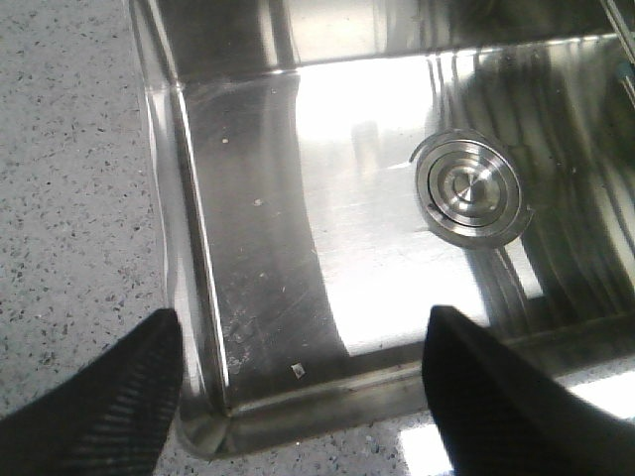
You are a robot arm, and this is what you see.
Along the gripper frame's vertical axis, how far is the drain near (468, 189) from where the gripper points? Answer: Down by 3.6 in
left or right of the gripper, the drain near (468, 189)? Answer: Right
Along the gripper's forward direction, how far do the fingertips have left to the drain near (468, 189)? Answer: 15.1 in
